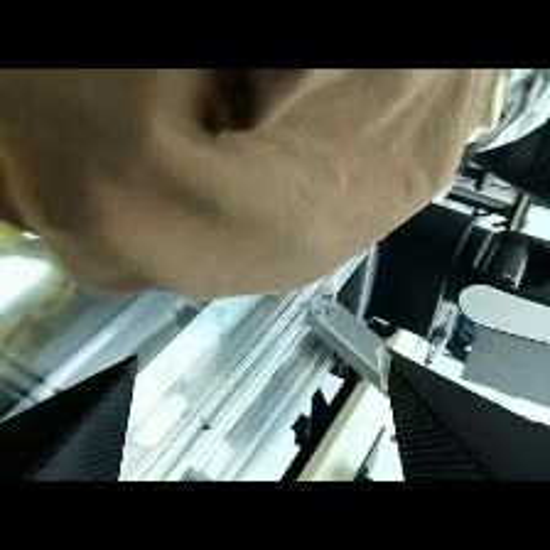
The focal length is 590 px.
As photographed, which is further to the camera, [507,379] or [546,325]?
[507,379]

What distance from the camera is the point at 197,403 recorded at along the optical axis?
402 mm

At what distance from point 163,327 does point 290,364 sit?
0.188m

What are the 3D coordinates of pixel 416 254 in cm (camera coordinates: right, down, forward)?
(15.7, -3.0, 58.1)

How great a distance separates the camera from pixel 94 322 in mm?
284

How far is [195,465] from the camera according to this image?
0.434m

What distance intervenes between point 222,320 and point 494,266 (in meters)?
0.306

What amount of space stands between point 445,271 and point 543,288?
8.9cm

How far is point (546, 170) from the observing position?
4.782 ft

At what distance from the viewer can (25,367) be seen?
0.834 feet

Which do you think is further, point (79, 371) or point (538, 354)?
point (538, 354)

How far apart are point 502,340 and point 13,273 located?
5.013 ft

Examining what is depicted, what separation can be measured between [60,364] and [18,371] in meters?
0.026

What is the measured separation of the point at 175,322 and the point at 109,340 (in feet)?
0.178

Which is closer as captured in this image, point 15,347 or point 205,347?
point 15,347

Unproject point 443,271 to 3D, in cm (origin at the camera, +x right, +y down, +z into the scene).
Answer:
(18.1, -1.3, 57.1)

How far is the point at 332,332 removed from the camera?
0.470 m

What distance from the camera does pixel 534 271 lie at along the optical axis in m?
0.572

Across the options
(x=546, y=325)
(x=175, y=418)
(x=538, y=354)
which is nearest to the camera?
(x=175, y=418)

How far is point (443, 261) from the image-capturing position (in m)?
0.569

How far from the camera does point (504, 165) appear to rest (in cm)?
154.1

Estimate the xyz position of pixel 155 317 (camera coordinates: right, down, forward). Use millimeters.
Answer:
(-56, 19, 328)

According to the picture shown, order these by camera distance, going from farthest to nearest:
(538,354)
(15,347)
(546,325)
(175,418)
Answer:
(538,354), (546,325), (175,418), (15,347)
